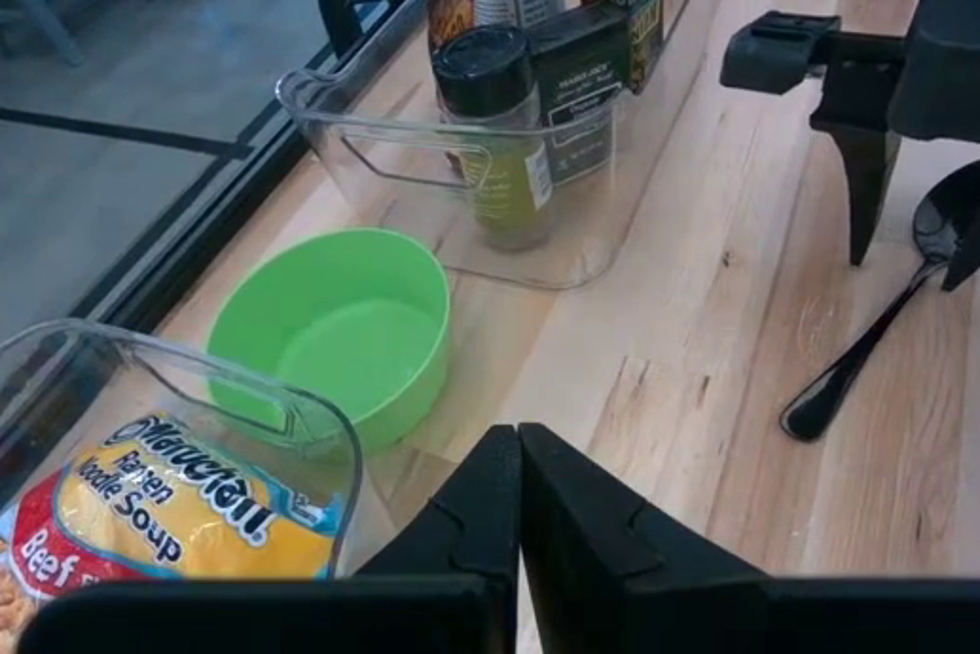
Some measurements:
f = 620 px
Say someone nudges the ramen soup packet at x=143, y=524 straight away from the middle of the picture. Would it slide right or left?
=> left
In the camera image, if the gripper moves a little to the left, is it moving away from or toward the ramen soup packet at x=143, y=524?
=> toward
